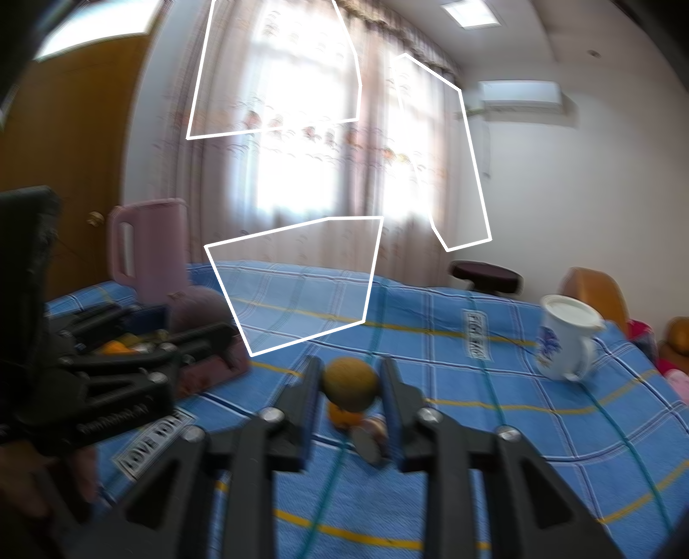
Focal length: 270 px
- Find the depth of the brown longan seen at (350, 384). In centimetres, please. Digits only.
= 10
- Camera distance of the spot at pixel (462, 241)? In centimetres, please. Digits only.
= 238
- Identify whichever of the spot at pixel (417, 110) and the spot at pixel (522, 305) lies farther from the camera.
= spot at pixel (417, 110)
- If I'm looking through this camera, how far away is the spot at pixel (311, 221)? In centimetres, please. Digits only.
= 139
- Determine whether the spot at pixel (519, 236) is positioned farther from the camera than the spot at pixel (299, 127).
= Yes.
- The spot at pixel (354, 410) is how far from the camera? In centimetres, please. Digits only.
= 11
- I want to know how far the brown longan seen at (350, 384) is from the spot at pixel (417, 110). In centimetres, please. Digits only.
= 230
